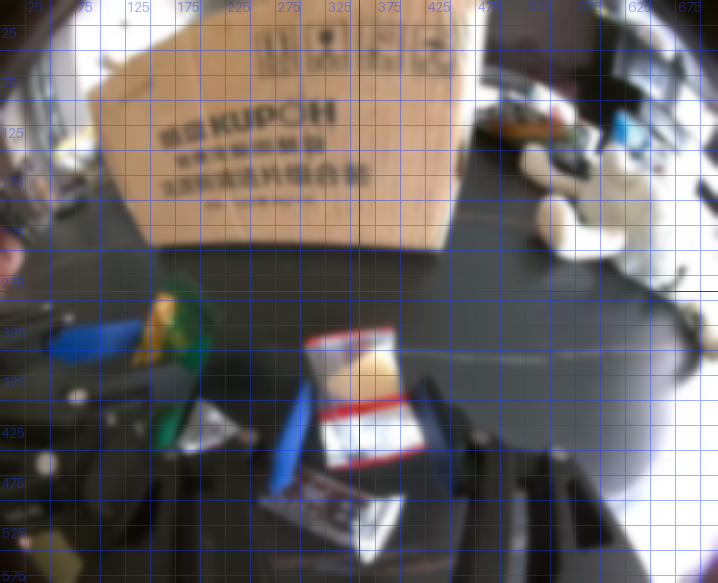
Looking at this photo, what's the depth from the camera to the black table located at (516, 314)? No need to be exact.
15 centimetres.
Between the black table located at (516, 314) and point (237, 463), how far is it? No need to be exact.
16 centimetres.
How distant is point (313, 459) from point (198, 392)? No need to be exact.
7 centimetres.
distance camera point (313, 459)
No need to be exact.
11 centimetres.
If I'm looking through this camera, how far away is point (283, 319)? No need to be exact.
15 centimetres.
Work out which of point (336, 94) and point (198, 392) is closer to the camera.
Point (336, 94).
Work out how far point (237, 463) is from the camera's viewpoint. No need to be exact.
6 centimetres.
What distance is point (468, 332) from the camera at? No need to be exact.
14 centimetres.
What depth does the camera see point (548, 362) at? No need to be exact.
13 centimetres.
